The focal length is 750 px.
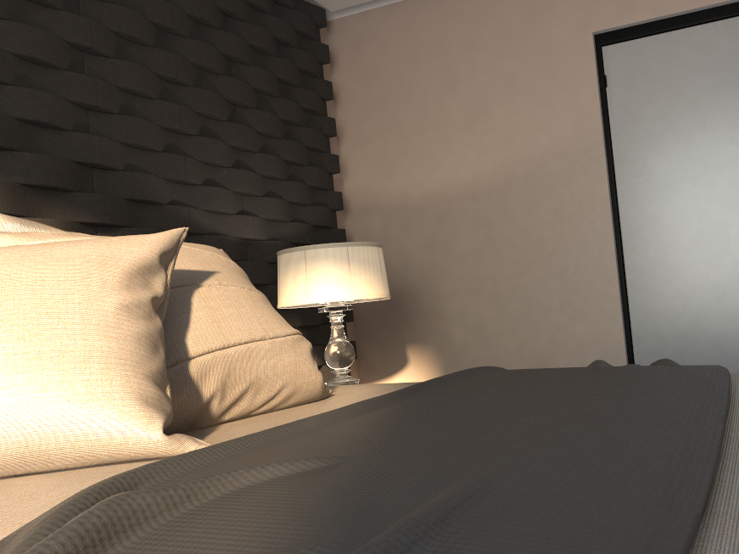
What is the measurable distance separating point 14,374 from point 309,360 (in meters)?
0.66

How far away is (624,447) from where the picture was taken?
2.62 feet

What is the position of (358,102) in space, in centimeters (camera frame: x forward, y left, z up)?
(419, 6, 97)

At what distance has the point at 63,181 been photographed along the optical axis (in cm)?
249

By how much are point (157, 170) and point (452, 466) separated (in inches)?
93.0

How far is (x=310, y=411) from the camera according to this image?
1.53m

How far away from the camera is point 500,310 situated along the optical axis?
12.4ft

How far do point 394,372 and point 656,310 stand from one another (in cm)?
143

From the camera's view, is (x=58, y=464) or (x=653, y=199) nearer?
(x=58, y=464)

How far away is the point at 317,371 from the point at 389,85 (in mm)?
2756

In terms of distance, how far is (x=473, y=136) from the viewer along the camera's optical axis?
386 centimetres

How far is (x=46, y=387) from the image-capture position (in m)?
1.07

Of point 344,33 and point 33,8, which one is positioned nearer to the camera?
point 33,8

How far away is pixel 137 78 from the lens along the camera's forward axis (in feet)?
9.24

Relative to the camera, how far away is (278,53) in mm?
3732

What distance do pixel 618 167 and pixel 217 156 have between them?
186cm

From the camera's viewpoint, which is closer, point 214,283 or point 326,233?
point 214,283

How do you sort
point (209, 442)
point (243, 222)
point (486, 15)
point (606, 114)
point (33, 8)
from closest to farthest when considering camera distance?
point (209, 442)
point (33, 8)
point (243, 222)
point (606, 114)
point (486, 15)

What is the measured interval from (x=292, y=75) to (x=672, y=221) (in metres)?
1.97

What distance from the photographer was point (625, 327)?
350 cm

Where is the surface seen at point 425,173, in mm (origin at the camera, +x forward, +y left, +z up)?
(3986, -301, 553)

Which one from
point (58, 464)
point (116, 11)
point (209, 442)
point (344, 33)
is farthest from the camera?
point (344, 33)

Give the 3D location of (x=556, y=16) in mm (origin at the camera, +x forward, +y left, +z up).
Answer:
(3646, -928, 1296)
